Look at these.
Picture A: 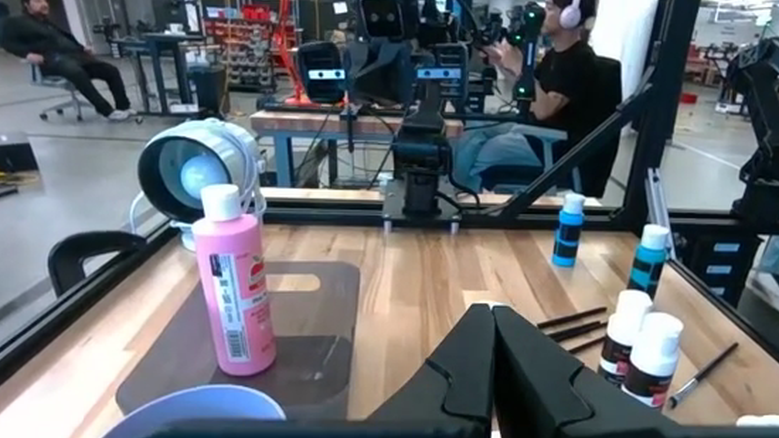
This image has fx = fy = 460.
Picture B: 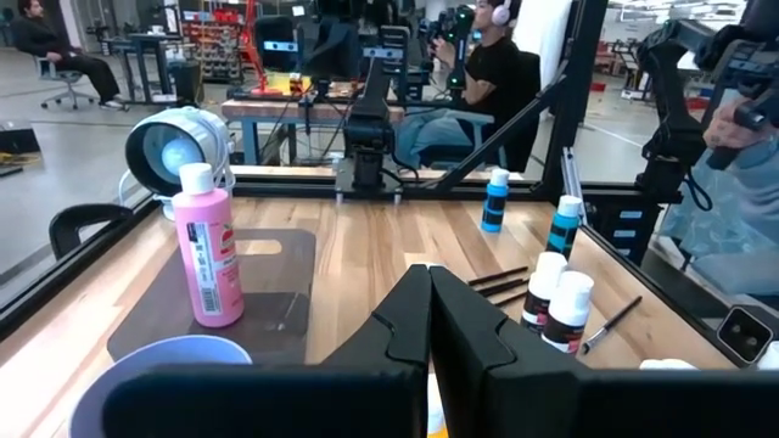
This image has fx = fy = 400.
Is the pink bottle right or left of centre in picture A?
Left.

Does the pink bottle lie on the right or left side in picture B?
Left.

